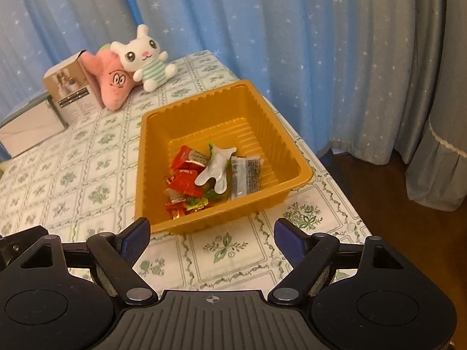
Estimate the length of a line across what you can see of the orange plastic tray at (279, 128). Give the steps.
True span: about 21.6 cm
Edges: (136, 183), (288, 133)
Span in the image = sqrt((288 - 136)^2 + (183 - 133)^2) = 160 px
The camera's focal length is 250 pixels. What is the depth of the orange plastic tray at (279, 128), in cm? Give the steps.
Depth = focal length * true span / span in the image = 250 * 21.6 / 160 = 33.8 cm
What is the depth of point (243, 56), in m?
0.902
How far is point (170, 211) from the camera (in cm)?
34.5
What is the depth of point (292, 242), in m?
0.104
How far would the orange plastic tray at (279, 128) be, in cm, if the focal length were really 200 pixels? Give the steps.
Depth = focal length * true span / span in the image = 200 * 21.6 / 160 = 27.0 cm
